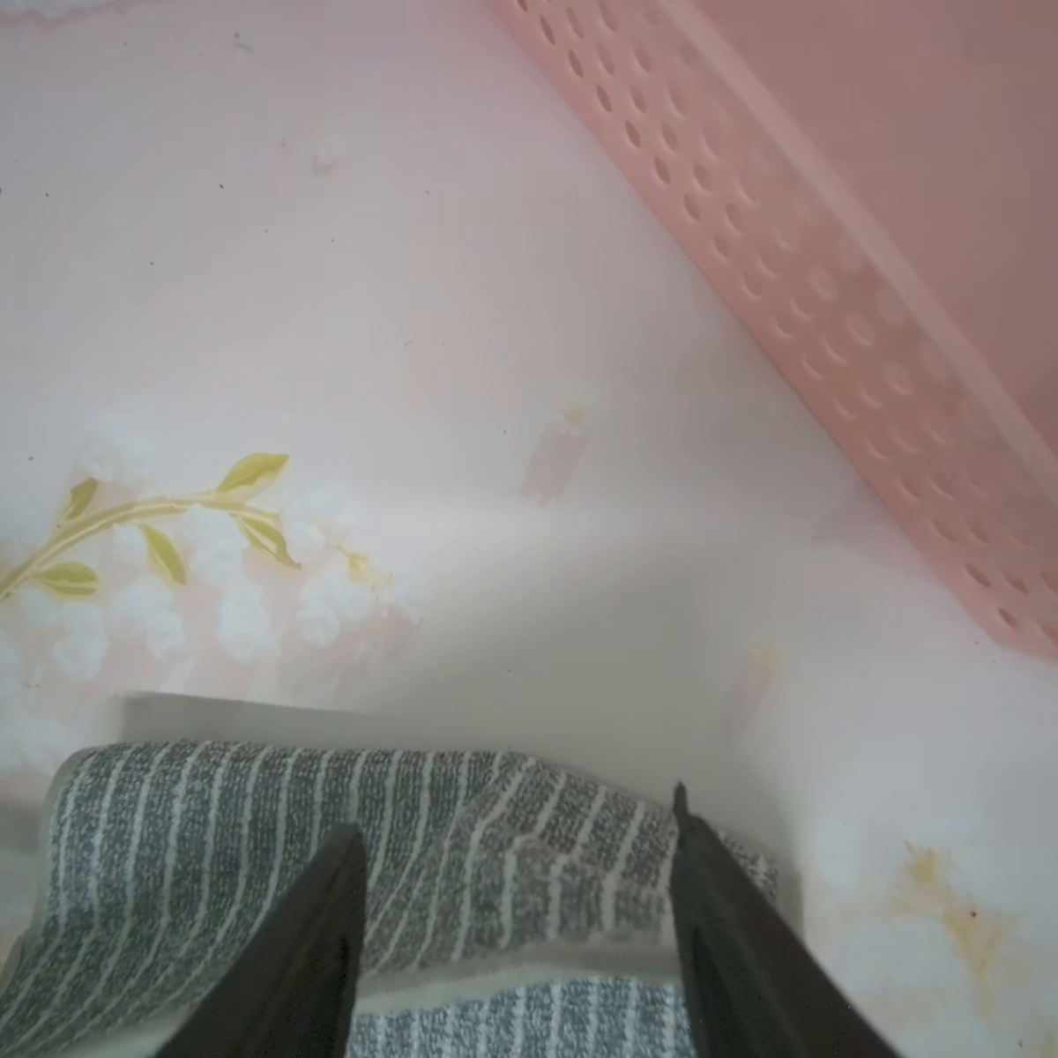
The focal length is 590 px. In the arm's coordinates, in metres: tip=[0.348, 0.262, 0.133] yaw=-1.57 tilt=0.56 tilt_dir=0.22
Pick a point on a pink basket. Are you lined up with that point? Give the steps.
Pink basket: pixel (1030, 233)
Where the gripper would land: (560, 704)
Offset right in the picture ≈ 0.153 m
Offset up in the picture ≈ 0.148 m
Picture right, in the arm's axes = (cos(yaw), sin(yaw)) = (cos(-1.57), sin(-1.57)) = (0.001, -1.000)
Picture up, in the arm's axes = (-sin(yaw), cos(yaw)) = (1.000, 0.001)
Move = offset right × picture right + offset up × picture up = 0.153 × (0.001, -1.000) + 0.148 × (1.000, 0.001) = (0.148, -0.153) m
Goal = tip + move = (0.348, 0.262) + (0.148, -0.153) = (0.496, 0.109) m
Length of the move = √(0.148² + (-0.153)²) = 0.213 m
Lined up (within 0.02 m)? 0.213 ≥ 0.02, so no
